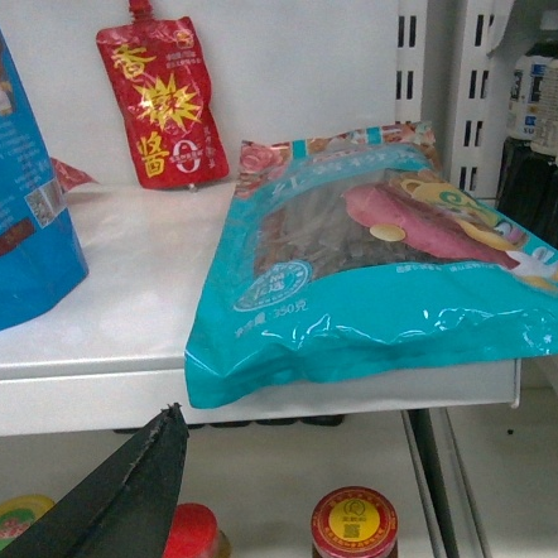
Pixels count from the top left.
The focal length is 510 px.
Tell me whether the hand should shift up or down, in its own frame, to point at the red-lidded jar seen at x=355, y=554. down
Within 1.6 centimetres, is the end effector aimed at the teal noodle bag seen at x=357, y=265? no
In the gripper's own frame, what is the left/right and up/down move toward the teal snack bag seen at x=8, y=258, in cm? left by 19.4 centimetres and down by 4.2 centimetres
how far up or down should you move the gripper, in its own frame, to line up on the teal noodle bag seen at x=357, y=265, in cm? down by 3.6 centimetres
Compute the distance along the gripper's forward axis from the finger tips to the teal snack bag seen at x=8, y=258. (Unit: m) 0.182 metres
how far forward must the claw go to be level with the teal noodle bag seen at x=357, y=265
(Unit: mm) 158 millimetres
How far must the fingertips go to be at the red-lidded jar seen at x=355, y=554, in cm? 31.2 centimetres
